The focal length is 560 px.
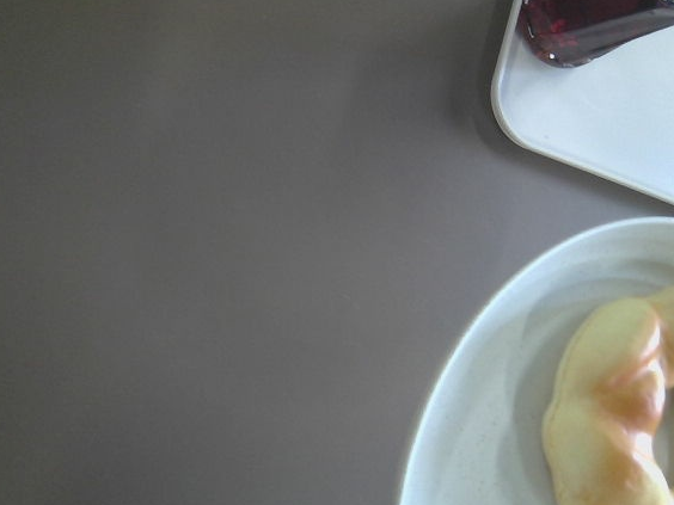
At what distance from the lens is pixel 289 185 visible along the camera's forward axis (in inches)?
11.89

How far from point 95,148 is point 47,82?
3.6 centimetres

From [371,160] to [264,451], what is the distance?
0.171 metres

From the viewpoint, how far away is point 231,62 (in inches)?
11.52

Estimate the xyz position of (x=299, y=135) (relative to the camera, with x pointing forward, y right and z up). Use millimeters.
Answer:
(304, -20, 63)

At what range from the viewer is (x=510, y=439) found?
17.6 centimetres

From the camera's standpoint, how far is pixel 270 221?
11.77 inches

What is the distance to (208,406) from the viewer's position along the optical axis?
29.0 centimetres

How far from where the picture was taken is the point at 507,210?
1.124 feet

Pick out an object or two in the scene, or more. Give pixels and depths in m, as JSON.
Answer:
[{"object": "round white dish", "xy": [482, 453], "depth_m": 0.174}, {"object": "donut", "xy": [637, 441], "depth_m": 0.167}, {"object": "cream tray", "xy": [637, 131], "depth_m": 0.371}]

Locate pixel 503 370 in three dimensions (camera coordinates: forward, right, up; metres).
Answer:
(0.178, 0.054, -0.038)

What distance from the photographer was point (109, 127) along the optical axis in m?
0.276

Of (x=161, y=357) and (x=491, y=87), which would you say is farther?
(x=491, y=87)

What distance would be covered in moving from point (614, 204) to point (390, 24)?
0.623 ft

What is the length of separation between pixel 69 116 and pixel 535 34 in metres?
0.269

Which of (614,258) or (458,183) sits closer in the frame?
(614,258)

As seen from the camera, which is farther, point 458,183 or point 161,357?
point 458,183

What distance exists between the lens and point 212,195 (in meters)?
0.290
